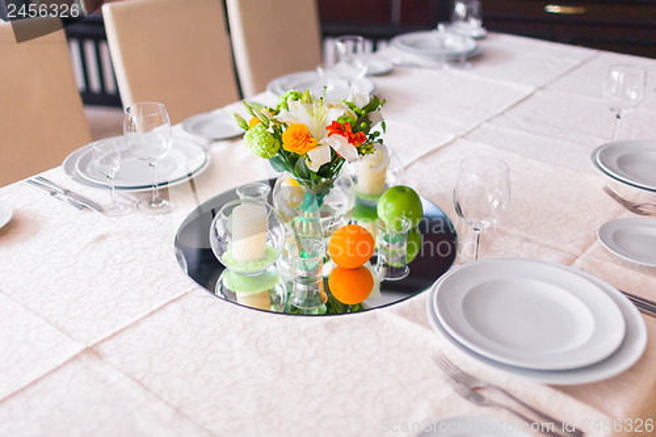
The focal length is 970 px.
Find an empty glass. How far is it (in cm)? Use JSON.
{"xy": [148, 145], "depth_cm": 180.7}
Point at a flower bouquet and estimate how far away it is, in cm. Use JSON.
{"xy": [312, 146], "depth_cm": 154.5}
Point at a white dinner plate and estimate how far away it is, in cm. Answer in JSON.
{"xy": [568, 374], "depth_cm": 136.7}
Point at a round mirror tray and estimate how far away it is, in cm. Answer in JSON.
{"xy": [280, 290], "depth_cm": 158.2}
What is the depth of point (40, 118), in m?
2.302
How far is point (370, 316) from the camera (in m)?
1.522
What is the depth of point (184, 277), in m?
1.614
